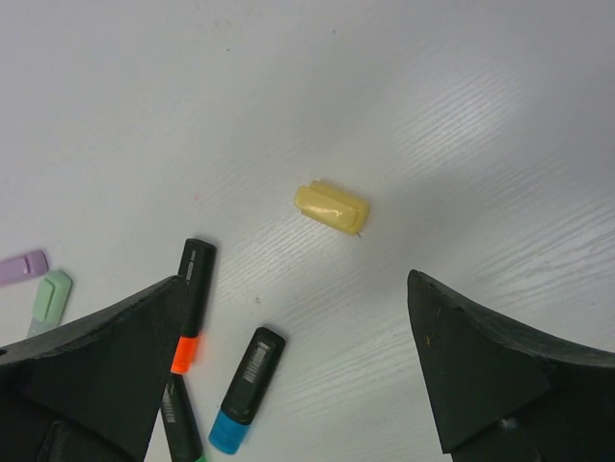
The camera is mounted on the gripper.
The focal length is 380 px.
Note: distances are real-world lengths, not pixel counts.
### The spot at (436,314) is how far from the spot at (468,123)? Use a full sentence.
The spot at (468,123) and the spot at (436,314) are 0.151 m apart.

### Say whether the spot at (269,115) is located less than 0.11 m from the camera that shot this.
no

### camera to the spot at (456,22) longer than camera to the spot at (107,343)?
yes

